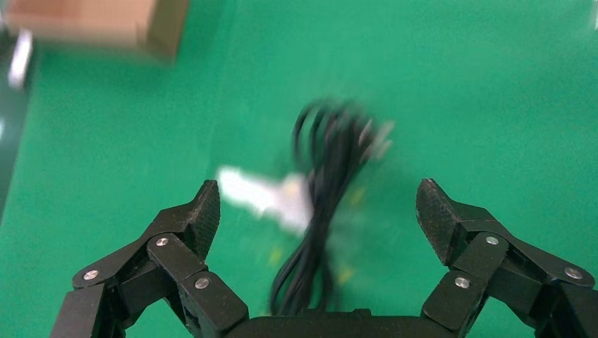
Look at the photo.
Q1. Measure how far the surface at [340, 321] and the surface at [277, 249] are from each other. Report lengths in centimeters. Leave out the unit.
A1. 21.2

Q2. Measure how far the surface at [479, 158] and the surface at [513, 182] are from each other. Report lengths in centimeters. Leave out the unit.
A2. 3.1

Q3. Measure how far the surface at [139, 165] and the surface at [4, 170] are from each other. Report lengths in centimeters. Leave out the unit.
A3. 18.1

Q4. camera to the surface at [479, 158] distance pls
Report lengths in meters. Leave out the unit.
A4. 0.252

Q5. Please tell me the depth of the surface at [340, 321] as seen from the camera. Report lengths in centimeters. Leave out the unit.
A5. 7.1

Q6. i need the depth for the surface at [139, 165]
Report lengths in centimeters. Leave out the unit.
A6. 31.8

